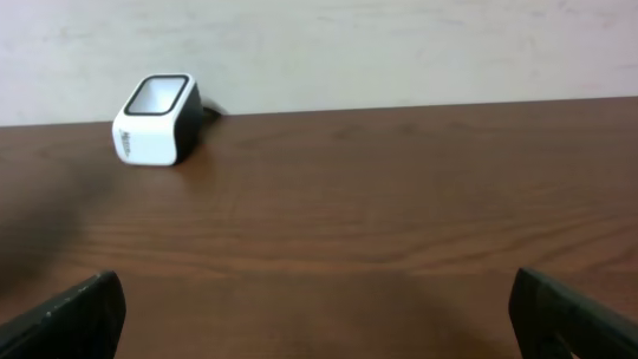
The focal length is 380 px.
Give me the range from the camera to the point at (x=591, y=182). Roughly is fine. Reply in plain English.
Approximately 0.40 m.
Find the depth of the point at (x=523, y=118). Roughly is fine. Reply in plain English.
That's 0.53 m.
What depth does the camera see the point at (x=519, y=240) at? Roughly is fine. Reply in plain English.
Around 0.34 m.
